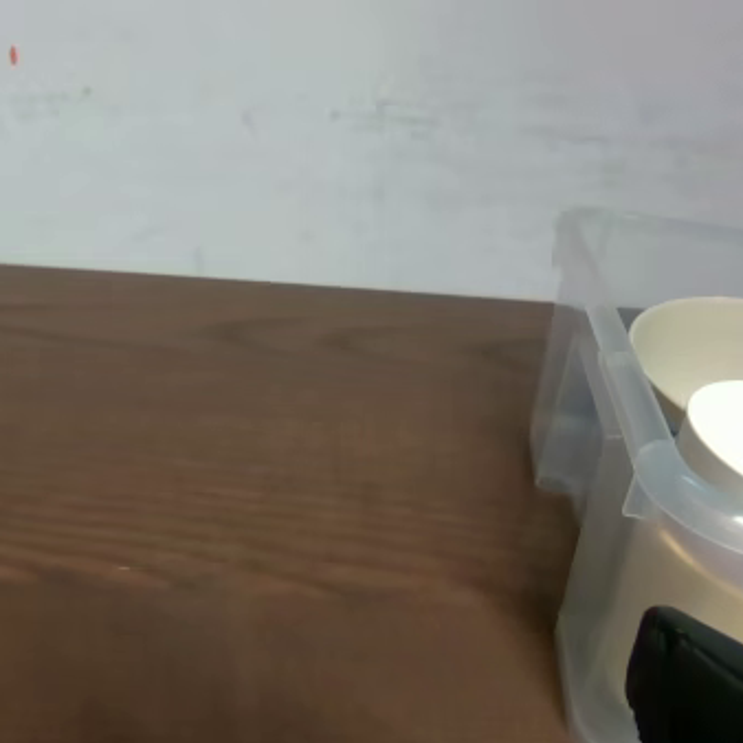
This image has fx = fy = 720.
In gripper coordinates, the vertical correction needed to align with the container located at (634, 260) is 34 millimeters down.
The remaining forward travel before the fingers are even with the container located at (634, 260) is 319 millimeters.
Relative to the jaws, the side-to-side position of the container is 199 millimeters to the right.
